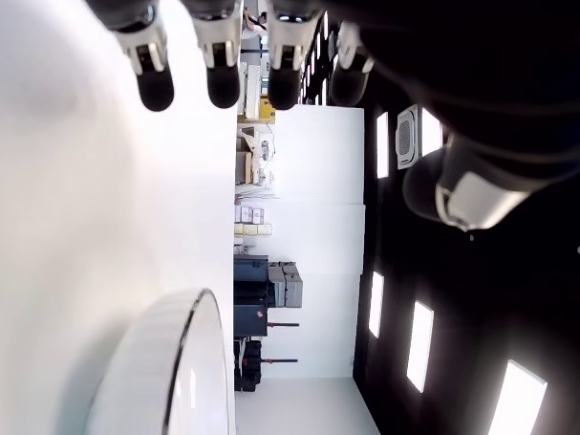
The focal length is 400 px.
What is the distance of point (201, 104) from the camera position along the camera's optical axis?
299 mm

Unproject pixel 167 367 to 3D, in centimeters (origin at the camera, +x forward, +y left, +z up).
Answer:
(8.6, 2.9, -3.6)

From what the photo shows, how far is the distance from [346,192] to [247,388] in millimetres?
2141

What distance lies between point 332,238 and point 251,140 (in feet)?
4.05

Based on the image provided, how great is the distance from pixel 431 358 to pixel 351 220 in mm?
1683

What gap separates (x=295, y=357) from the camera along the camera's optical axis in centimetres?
384.1

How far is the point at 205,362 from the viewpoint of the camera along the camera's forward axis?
0.600 ft

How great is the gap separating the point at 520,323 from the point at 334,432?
1.96 meters

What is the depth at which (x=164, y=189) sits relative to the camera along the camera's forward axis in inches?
7.87

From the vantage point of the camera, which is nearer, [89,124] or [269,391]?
[89,124]

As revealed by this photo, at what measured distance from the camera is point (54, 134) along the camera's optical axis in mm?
83

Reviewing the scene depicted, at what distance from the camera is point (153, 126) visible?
0.17 metres

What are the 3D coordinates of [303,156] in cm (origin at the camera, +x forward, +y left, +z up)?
(384.8, -12.9, 58.9)

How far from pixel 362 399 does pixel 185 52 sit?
3867mm

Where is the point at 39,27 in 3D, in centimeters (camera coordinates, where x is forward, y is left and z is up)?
(6.7, 5.7, 4.4)

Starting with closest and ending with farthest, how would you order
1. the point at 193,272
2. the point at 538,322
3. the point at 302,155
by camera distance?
the point at 193,272 < the point at 538,322 < the point at 302,155

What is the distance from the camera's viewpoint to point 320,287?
12.748ft

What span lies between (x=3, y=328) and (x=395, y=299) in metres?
3.54

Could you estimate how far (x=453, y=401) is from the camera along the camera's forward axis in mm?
2338

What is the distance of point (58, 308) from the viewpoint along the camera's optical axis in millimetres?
87

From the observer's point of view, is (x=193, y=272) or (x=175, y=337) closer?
(x=175, y=337)

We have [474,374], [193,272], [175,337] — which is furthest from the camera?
[474,374]

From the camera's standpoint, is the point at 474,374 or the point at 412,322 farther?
the point at 412,322
